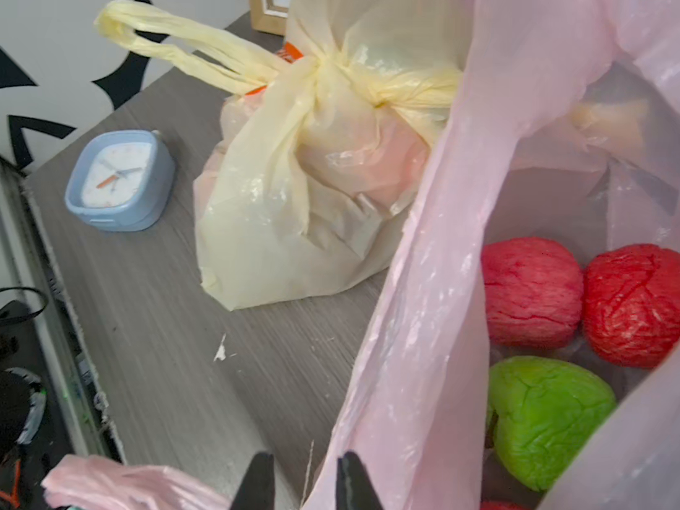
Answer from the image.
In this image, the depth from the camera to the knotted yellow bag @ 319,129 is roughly 0.25 m.
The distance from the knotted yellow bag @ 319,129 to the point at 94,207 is 0.25 m.
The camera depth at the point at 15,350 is 0.36 m.
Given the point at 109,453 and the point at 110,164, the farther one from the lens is the point at 110,164.
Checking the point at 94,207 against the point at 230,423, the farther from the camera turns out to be the point at 94,207.
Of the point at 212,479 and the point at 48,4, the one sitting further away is the point at 48,4.
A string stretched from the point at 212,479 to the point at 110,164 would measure 0.28 m.
